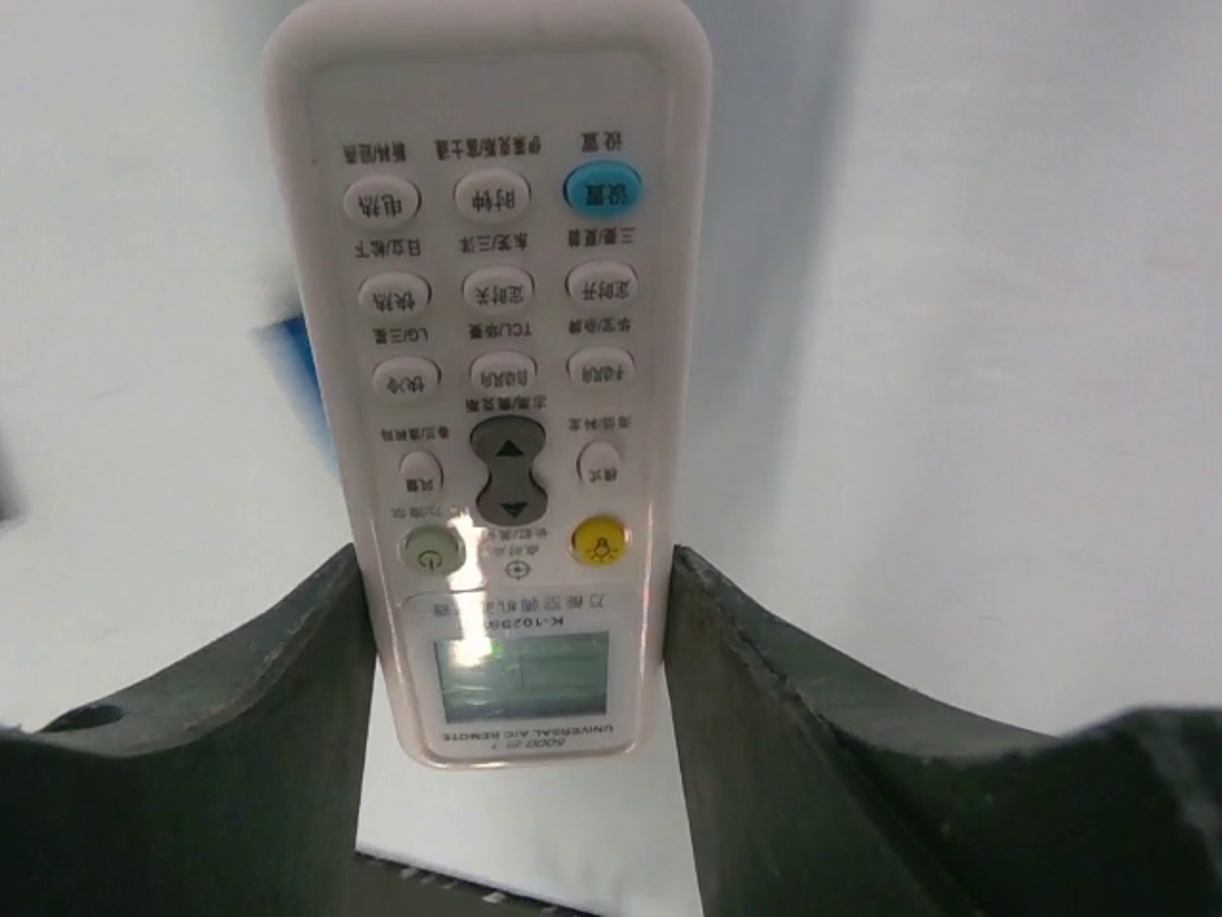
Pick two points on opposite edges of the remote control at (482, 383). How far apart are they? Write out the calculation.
True span ≈ 4.6 cm
Endpoints: (319, 383), (684, 383)
Span in pixels = 684 − 319 = 365 px
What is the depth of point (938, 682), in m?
0.199
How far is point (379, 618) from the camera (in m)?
0.123
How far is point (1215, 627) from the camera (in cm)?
17.2
